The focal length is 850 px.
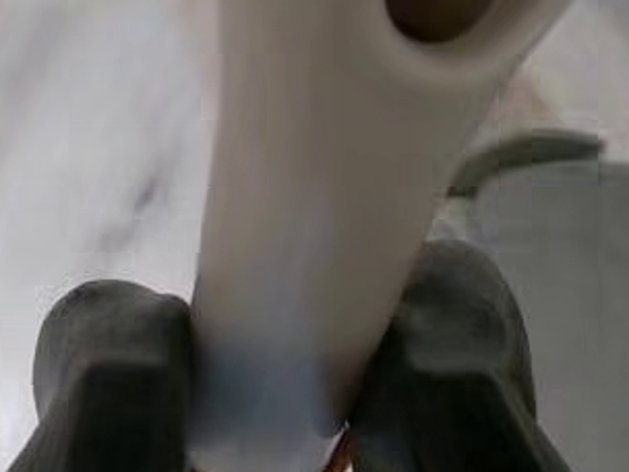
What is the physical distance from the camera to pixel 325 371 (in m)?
0.086

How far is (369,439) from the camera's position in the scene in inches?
3.31

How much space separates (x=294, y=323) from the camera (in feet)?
0.262

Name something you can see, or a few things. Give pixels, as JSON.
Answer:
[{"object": "white handle", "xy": [348, 40]}]

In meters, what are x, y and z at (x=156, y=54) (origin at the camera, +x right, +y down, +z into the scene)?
(-0.115, -0.131, 0.608)

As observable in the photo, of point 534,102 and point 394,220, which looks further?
point 534,102

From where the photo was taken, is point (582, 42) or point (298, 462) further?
point (582, 42)

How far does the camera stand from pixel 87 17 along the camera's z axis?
604 mm

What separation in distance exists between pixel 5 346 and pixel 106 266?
103 mm

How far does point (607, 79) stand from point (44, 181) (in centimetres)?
41.2

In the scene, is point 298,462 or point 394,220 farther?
point 298,462

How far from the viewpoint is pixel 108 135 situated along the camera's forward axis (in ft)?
1.998

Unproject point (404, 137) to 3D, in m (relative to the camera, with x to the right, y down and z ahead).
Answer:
(0.007, -0.007, 0.066)

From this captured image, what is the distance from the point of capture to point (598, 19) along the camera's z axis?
0.630 m

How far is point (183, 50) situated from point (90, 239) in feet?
0.504

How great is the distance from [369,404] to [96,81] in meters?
0.562

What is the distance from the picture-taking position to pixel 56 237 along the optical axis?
611 mm

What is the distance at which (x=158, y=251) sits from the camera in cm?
61.6
